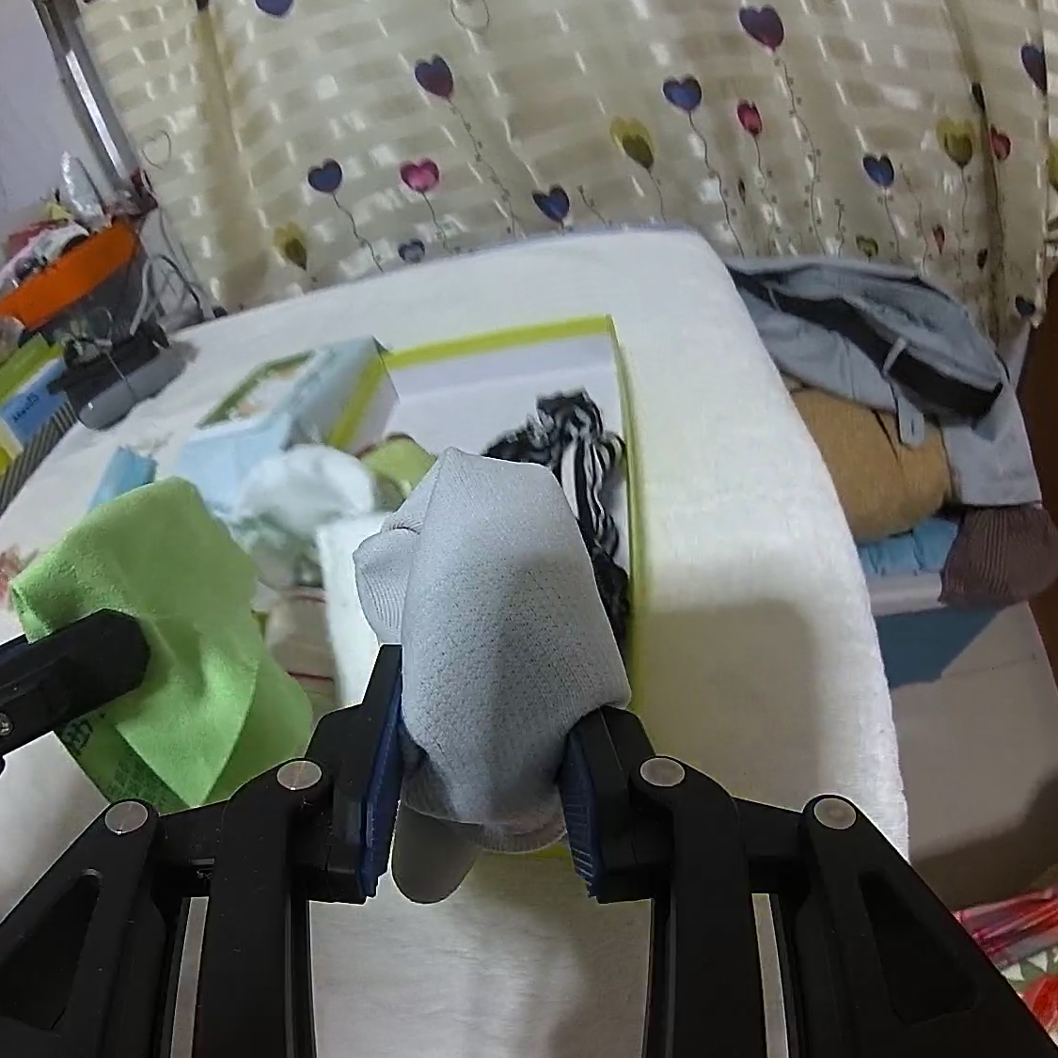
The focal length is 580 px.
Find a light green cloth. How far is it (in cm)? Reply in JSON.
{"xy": [212, 717], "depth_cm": 12.1}
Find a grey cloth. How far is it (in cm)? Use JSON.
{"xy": [478, 576], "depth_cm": 10.8}
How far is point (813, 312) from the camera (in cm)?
53.2
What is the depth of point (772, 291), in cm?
57.1
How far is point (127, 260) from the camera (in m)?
0.808
